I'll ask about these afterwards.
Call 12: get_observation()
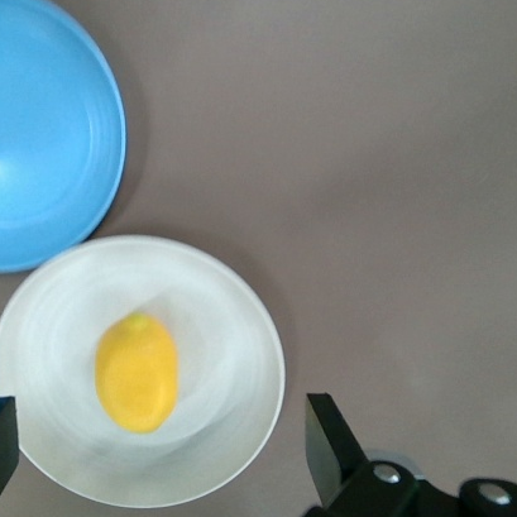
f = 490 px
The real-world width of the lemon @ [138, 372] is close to 5.8 cm.
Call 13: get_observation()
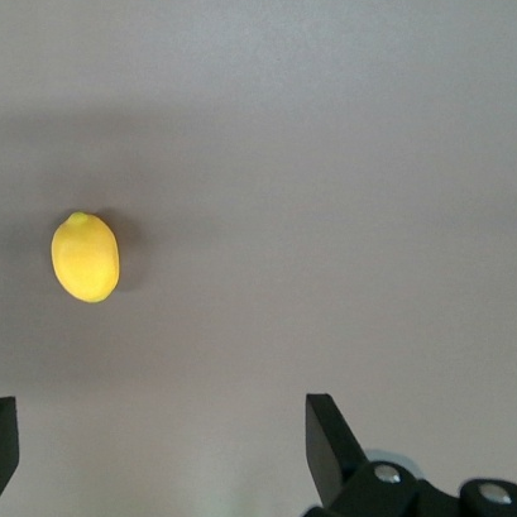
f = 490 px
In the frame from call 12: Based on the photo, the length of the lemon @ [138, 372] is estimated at 8.3 cm.
